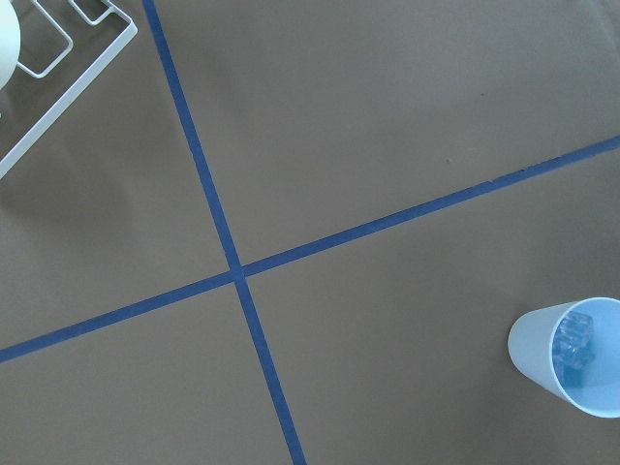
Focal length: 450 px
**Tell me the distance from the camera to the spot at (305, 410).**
The depth is 36.6 cm.

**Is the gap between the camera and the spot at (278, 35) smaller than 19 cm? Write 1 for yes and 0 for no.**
0

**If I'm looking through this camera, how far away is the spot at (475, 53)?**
Roughly 41.1 cm from the viewpoint.

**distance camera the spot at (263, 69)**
Looks like 40.3 cm.

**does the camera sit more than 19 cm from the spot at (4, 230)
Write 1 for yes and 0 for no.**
1

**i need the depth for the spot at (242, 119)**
The depth is 39.6 cm.

